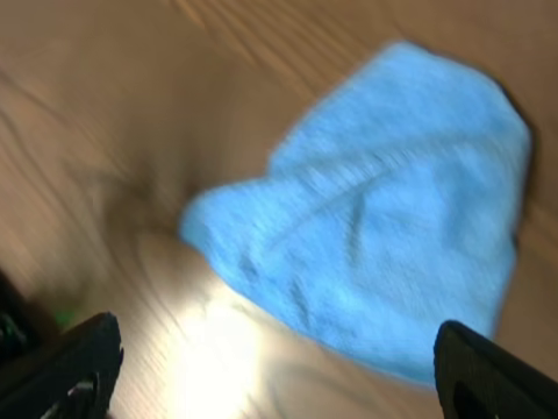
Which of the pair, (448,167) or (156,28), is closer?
(448,167)

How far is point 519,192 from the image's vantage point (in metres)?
0.309

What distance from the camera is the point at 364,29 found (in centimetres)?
35.8

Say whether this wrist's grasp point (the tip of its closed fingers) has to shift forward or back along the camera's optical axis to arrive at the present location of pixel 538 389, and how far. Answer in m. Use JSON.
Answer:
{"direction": "back", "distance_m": 0.034}

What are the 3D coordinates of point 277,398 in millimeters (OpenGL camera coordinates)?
(-2, -174, -346)

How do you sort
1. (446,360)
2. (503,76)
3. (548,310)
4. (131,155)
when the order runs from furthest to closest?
(131,155)
(503,76)
(548,310)
(446,360)

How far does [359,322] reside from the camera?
1.078ft

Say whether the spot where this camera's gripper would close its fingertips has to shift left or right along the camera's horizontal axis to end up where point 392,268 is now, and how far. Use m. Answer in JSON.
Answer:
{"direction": "right", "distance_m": 0.099}

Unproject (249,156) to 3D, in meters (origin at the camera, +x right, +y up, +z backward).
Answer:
(-0.030, 0.053, -0.378)

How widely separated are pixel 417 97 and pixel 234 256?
221 mm

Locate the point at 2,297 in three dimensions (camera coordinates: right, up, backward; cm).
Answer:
(-32.4, -10.3, -43.6)

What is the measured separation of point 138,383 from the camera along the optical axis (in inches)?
15.22

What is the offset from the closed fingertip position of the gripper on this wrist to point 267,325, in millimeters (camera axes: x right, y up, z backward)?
(-9, -75, -261)

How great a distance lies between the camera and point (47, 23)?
47.3cm

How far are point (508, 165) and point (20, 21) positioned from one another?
1.956 ft

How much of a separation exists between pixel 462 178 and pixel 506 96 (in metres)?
0.080

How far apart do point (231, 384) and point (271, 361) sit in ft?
0.153

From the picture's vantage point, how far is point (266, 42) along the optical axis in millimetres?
385

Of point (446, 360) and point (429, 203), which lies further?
point (429, 203)

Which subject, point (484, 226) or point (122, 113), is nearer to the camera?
point (484, 226)

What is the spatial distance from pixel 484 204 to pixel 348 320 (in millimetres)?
151

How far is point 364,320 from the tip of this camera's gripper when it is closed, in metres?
0.252

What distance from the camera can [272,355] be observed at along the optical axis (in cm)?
35.2

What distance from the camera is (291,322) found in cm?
34.2

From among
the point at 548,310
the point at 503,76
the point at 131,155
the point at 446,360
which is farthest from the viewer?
the point at 131,155

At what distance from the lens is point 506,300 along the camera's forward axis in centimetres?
30.4

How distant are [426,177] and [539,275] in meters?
0.117
